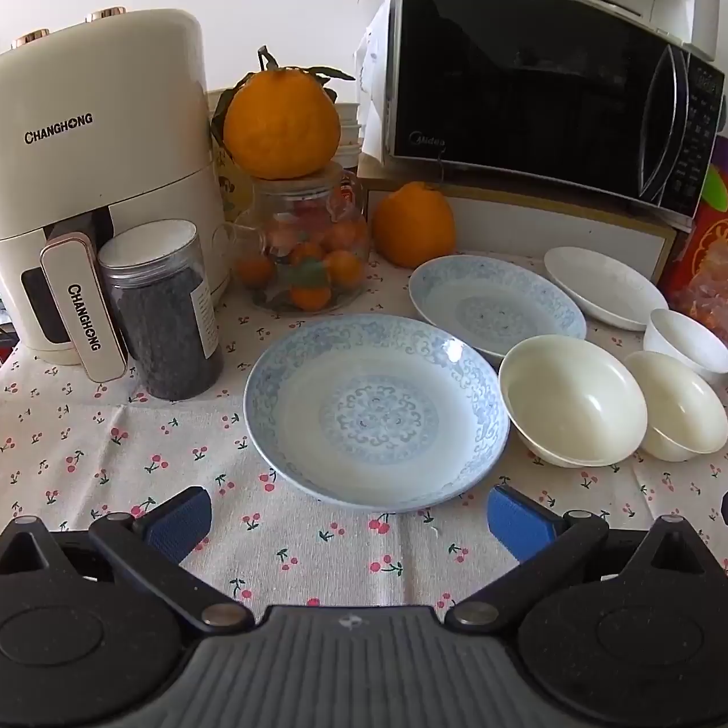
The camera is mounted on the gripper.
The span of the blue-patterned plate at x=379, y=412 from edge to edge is 17.1 cm.
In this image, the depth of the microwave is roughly 34.7 cm.
